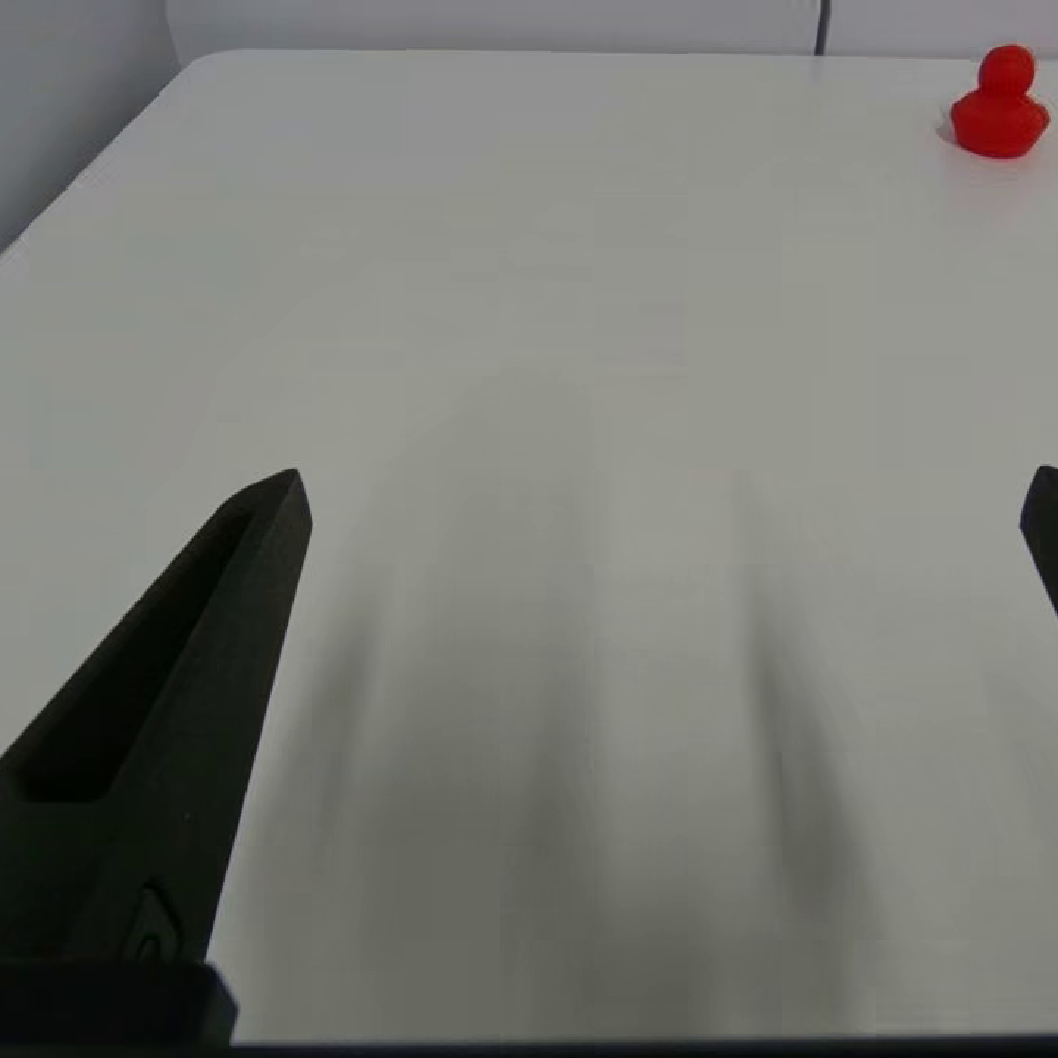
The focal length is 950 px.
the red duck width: 0.039 meters.
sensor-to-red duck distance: 0.454 meters.
